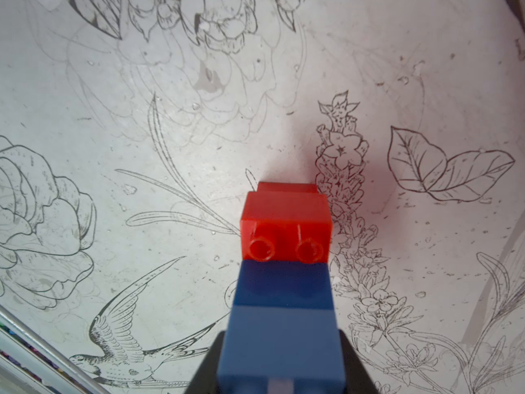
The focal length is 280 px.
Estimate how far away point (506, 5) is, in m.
0.111
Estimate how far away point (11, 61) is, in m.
0.128
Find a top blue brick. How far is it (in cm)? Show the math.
Position in the image: (274, 284)
Edge pixels: (237, 282), (330, 286)
Span in the image = √((330 - 237)² + (286 - 282)²) = 93 px
Physical span ≈ 3.0 cm
Depth = focal length × physical span / span in the image = 280 × 3.0 / 93 = 9.0 cm
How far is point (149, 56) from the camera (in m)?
0.125
